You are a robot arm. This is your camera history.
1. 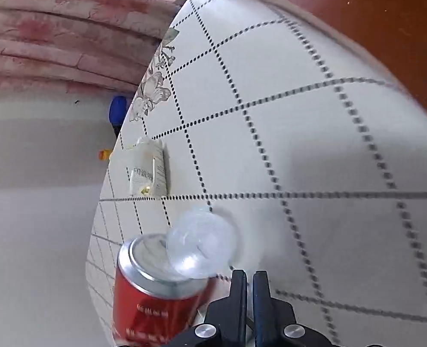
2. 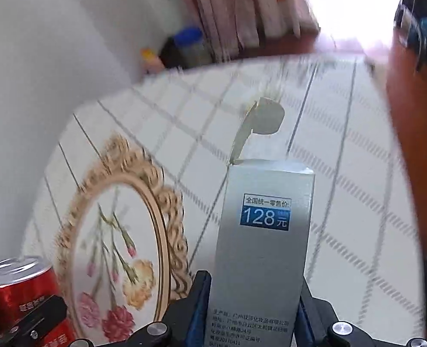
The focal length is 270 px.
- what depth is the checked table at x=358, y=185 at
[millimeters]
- 229 mm.
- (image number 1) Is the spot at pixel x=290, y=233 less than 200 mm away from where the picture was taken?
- Yes.
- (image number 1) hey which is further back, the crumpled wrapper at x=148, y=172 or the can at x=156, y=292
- The crumpled wrapper.
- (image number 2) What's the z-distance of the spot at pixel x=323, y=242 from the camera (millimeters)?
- 214 mm.
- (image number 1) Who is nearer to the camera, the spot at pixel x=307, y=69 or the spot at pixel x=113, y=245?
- The spot at pixel x=307, y=69.
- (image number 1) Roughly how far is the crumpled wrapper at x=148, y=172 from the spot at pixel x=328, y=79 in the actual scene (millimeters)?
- 150 mm.
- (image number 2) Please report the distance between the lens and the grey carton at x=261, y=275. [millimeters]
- 97 mm.
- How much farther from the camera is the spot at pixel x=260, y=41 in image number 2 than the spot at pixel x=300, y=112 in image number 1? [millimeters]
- 1014 mm.
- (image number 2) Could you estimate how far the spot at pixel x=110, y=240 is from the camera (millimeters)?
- 299 mm.
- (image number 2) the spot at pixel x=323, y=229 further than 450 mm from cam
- No.
